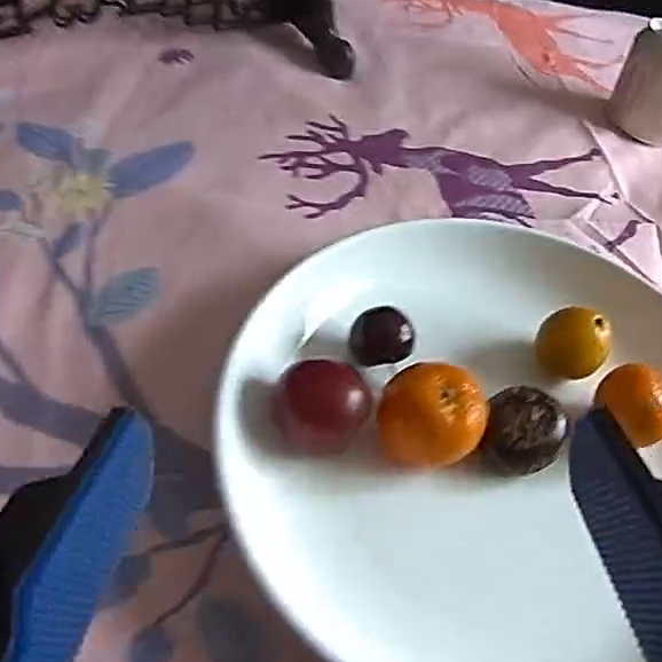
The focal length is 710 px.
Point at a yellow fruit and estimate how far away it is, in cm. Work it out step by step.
Pixel: (573, 341)
Endpoints: (573, 306), (573, 380)
Apparent span = 380 - 306 = 74 px
Actual span ≈ 3.5 cm
Depth = focal length * actual span / apparent span = 710 * 3.5 / 74 = 33.6 cm
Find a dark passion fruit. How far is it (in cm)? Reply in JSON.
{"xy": [527, 427], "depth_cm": 28.1}
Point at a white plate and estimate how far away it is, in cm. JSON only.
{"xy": [449, 605], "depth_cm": 24.2}
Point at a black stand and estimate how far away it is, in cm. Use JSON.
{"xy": [71, 9], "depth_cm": 45.7}
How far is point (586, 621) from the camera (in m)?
0.241
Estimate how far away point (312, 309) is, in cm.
31.6
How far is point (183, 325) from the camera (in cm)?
32.5
